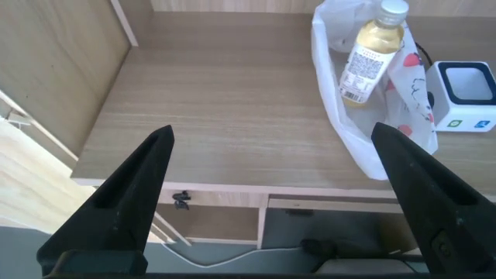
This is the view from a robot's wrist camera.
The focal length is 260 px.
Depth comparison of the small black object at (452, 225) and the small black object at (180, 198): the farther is the small black object at (180, 198).
